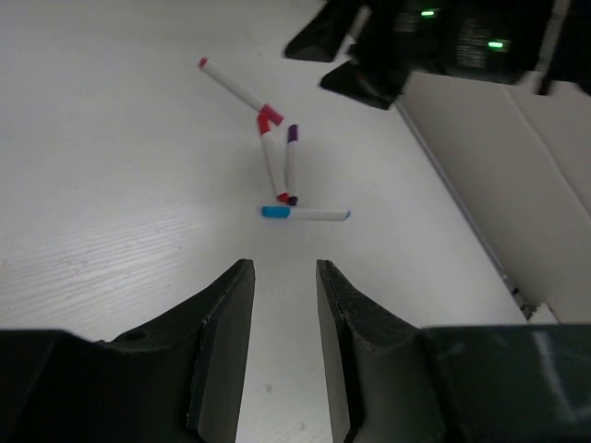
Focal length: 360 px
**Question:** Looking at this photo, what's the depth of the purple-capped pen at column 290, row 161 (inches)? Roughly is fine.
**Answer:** 18 in

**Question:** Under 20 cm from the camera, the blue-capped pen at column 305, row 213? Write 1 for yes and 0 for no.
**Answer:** 0

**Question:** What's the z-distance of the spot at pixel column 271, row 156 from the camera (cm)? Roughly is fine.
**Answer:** 44 cm

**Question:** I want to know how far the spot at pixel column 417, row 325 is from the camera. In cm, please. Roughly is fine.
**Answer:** 45 cm

